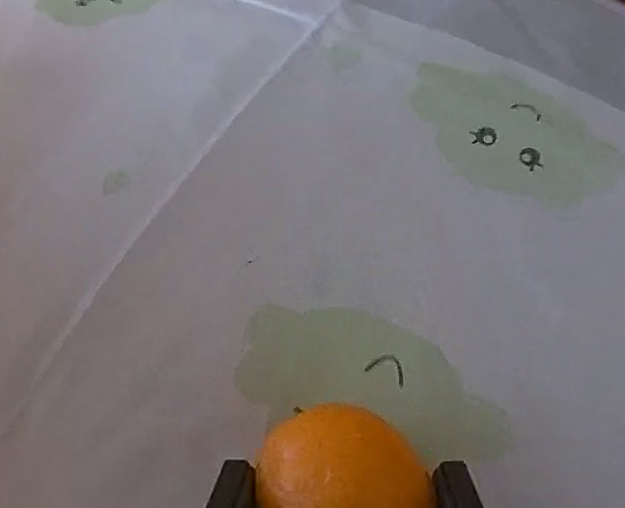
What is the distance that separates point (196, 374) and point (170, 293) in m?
0.02

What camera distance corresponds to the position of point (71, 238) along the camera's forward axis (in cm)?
16.0

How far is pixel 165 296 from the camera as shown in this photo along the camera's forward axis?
0.15m

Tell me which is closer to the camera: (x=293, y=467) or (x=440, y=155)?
(x=293, y=467)

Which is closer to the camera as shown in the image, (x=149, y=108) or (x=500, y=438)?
(x=500, y=438)

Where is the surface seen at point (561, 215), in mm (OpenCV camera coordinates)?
(69, -12, 154)

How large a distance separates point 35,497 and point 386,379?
0.303ft

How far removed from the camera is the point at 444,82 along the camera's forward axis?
0.18 metres

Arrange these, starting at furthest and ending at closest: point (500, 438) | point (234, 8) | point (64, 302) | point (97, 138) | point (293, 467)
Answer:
point (234, 8)
point (97, 138)
point (64, 302)
point (500, 438)
point (293, 467)

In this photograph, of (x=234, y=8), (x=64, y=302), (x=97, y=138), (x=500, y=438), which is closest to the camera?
(x=500, y=438)

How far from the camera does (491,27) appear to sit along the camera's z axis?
191 millimetres

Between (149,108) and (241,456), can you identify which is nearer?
(241,456)

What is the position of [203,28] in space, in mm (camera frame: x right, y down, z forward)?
(-39, -80, 197)

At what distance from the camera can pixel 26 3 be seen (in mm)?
218

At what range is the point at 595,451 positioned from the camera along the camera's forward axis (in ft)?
0.41

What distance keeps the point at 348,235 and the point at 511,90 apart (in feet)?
0.25

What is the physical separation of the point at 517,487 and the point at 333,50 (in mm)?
142

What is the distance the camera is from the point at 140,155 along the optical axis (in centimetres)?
17.1

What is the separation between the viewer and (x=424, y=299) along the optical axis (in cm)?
14.5

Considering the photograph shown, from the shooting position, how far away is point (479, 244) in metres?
0.15

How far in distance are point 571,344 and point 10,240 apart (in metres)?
0.16

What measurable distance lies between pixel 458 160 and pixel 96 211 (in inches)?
4.11

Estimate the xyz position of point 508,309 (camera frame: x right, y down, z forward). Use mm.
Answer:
(49, 13, 143)
